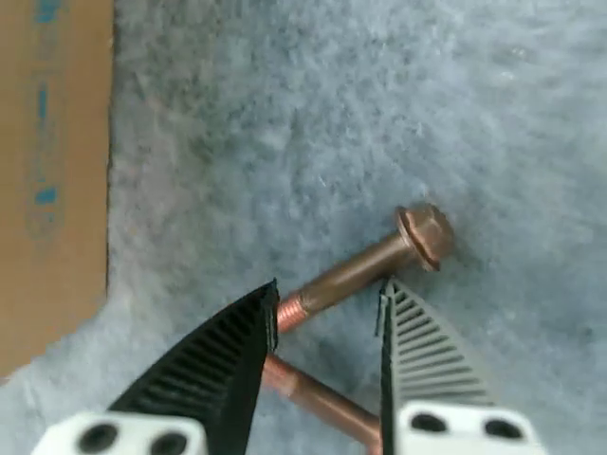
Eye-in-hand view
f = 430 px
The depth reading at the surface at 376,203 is 124 mm.
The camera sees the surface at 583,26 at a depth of 101 mm.
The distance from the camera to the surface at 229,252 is 138 mm.
